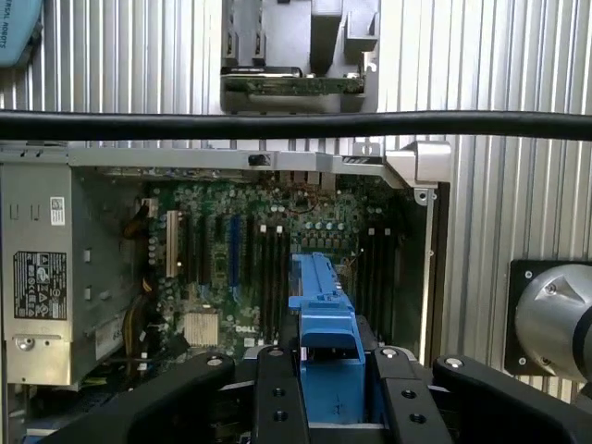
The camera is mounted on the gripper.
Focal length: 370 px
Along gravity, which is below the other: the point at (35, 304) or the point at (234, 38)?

The point at (234, 38)

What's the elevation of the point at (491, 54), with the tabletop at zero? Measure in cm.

Roughly 0.0cm

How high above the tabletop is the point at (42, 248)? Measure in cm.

Roughly 16.3cm

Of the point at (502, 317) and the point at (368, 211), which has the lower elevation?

The point at (502, 317)

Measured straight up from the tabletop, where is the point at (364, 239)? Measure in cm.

Roughly 1.7cm

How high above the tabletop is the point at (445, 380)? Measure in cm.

Roughly 39.3cm

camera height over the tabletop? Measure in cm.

Roughly 49.2cm

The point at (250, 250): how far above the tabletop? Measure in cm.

Roughly 1.9cm

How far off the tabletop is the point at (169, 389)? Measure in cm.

Roughly 40.7cm

